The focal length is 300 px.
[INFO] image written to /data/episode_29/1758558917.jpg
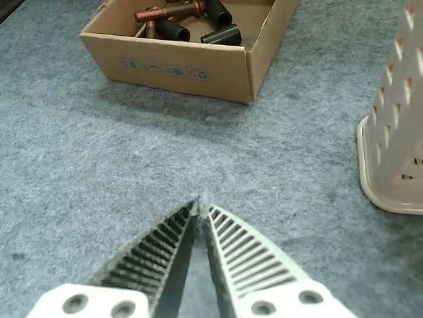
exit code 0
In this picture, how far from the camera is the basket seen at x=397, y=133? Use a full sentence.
In this image, the depth of the basket seen at x=397, y=133 is roughly 0.138m.
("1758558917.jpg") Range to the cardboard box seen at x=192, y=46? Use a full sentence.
The cardboard box seen at x=192, y=46 is at a depth of 0.209m.
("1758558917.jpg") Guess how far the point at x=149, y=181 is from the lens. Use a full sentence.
The point at x=149, y=181 sits 0.217m from the camera.
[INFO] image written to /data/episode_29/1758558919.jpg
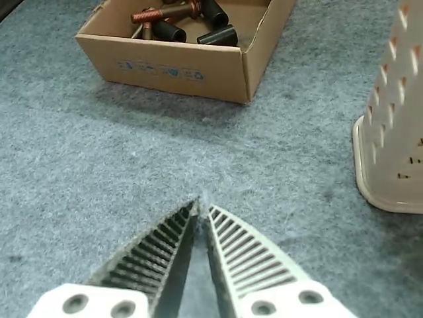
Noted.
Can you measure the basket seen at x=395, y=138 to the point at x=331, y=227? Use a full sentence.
The real-world distance between the basket seen at x=395, y=138 and the point at x=331, y=227 is approximately 0.063m.
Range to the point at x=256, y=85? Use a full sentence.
The z-distance from the camera to the point at x=256, y=85 is 0.236m.
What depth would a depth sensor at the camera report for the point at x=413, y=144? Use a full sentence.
The point at x=413, y=144 sits 0.127m from the camera.
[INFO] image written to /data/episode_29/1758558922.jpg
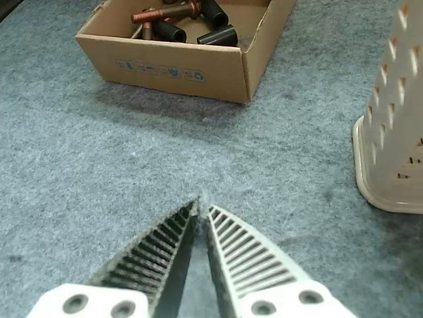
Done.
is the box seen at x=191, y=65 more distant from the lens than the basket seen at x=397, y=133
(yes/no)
Yes.
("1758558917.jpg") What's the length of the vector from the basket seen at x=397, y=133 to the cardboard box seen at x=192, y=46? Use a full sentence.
From the basket seen at x=397, y=133 to the cardboard box seen at x=192, y=46 it is 0.139m.
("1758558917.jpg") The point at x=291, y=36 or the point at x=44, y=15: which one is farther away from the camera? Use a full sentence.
Of the point at x=291, y=36 and the point at x=44, y=15, the one farther from the camera is the point at x=44, y=15.
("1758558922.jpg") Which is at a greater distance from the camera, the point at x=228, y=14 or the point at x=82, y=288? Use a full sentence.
Checking the point at x=228, y=14 against the point at x=82, y=288, the farther from the camera turns out to be the point at x=228, y=14.
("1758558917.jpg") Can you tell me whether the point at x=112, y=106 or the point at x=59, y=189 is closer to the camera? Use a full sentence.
In the depth comparison of the point at x=112, y=106 and the point at x=59, y=189, the closer one is the point at x=59, y=189.
